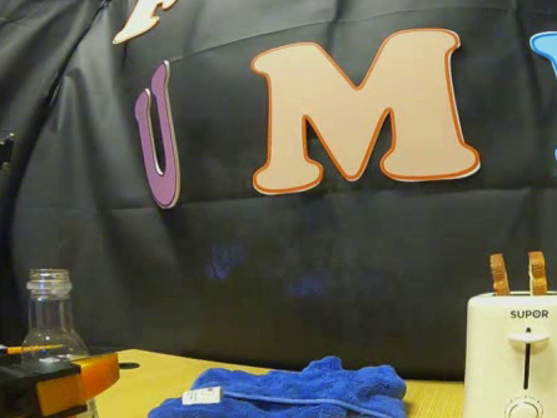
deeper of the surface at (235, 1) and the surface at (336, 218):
surface at (235, 1)
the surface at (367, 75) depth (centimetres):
64.5
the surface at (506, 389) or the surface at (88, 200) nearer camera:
surface at (506, 389)
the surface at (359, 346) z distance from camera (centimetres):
62.1
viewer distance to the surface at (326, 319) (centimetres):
65.0
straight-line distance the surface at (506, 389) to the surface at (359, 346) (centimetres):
34.4
